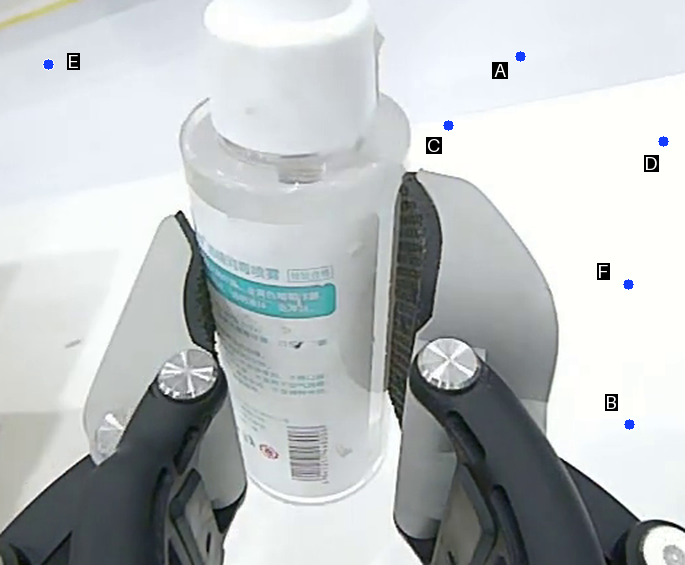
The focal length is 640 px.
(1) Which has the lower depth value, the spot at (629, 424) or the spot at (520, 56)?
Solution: the spot at (629, 424)
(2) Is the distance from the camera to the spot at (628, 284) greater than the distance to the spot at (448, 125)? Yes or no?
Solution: no
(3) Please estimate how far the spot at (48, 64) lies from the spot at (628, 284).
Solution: 2.718m
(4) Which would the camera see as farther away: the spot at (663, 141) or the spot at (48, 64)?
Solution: the spot at (48, 64)
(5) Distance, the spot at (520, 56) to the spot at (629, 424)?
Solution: 1.356m
